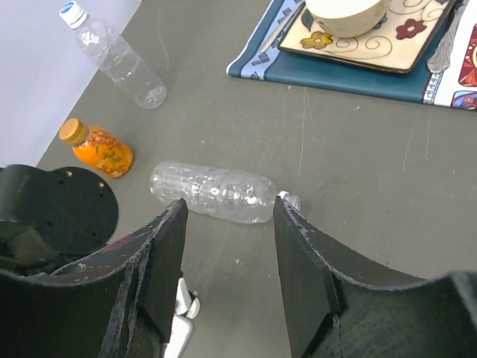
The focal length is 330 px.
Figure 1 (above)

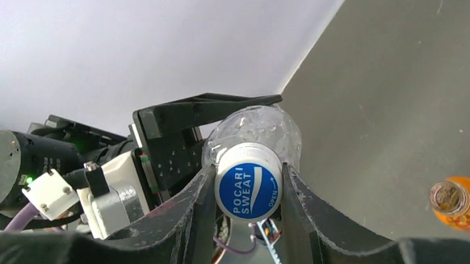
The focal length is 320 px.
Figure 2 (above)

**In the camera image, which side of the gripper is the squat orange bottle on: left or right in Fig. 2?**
right

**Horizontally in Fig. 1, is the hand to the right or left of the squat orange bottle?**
right

